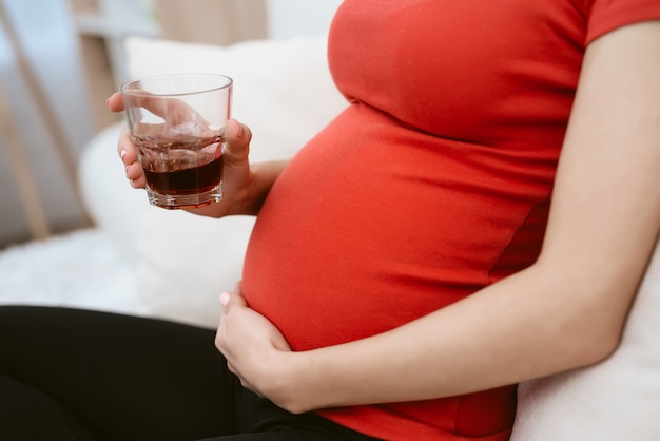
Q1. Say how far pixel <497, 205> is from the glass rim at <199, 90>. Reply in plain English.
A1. Looks like 0.258 m.

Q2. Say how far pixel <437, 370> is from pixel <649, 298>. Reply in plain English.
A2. Looks like 0.144 m.

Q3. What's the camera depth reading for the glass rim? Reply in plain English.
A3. Around 0.739 m.

